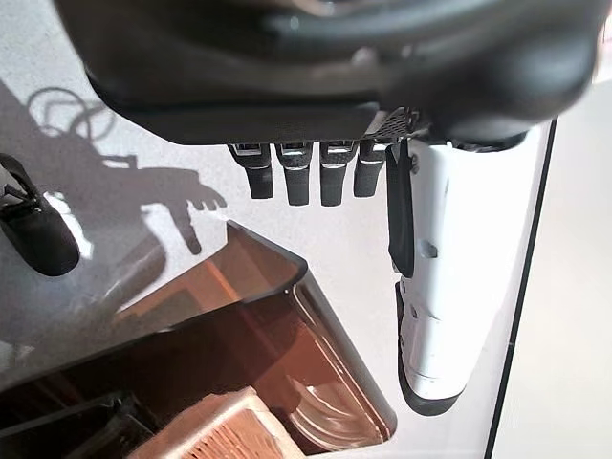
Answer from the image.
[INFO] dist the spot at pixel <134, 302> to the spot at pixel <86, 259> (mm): 98
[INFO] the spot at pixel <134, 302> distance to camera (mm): 506
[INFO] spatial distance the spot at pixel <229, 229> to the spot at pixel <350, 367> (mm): 365
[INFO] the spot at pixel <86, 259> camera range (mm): 466
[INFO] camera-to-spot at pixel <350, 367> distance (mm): 316
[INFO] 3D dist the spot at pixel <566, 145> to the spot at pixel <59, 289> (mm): 1958
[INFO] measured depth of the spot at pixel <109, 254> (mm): 483
